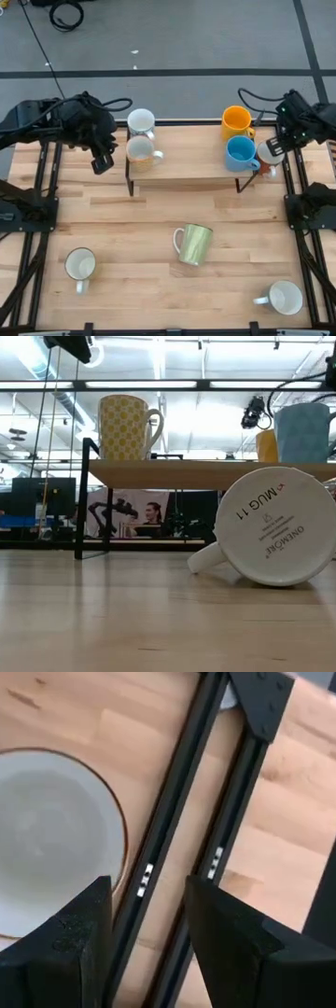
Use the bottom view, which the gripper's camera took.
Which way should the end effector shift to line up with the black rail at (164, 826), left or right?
Should be right.
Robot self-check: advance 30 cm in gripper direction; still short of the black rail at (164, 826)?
no
